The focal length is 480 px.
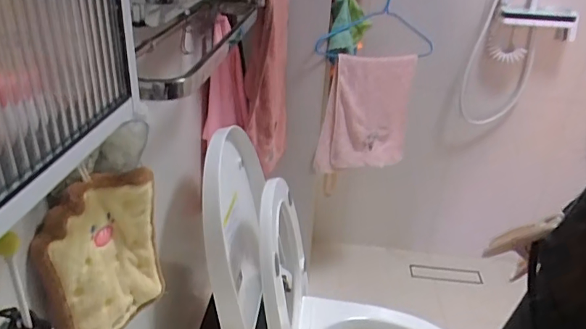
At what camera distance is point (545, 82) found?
5.839ft

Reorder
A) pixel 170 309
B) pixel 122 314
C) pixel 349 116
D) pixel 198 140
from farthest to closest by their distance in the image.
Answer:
pixel 349 116
pixel 170 309
pixel 198 140
pixel 122 314

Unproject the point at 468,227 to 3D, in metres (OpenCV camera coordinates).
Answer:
(0.775, 0.276, 2.121)

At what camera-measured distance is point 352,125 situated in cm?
151.7

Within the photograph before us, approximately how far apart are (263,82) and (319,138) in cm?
45.7

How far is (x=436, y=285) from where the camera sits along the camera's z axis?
6.585ft

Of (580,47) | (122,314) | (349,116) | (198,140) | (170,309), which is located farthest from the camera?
(580,47)

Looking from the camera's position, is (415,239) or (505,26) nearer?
(505,26)

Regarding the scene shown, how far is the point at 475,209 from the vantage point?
209.6 cm

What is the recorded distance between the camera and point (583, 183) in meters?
1.991

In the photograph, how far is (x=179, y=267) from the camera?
4.277 feet

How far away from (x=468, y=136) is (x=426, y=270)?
1.944 feet

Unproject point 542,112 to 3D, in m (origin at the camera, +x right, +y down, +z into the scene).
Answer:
(0.962, -0.200, 1.852)

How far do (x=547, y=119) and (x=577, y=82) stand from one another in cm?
17.2

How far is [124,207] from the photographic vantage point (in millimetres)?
556

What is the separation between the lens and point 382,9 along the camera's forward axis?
142.7 centimetres

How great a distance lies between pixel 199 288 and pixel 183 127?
53.6cm

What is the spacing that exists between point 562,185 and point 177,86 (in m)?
1.964

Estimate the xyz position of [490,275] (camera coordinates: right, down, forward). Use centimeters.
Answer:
(81.5, 45.9, 198.5)

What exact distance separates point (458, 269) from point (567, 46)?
3.169ft

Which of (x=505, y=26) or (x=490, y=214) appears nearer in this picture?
(x=505, y=26)

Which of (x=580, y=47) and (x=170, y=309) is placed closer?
(x=170, y=309)

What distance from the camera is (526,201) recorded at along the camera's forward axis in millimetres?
2067
